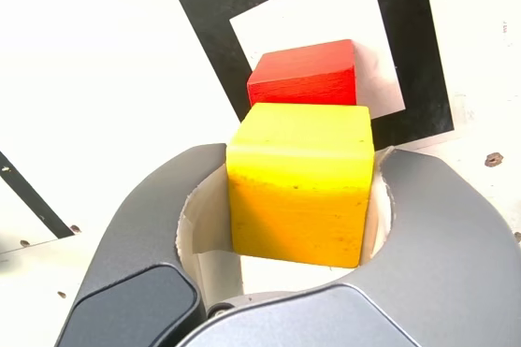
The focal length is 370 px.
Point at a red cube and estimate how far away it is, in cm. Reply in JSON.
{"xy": [311, 74], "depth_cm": 13.4}
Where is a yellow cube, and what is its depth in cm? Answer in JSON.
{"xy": [300, 158], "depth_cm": 9.4}
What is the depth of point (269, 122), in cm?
11.2
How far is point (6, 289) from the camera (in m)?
0.37
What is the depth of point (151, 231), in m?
0.08
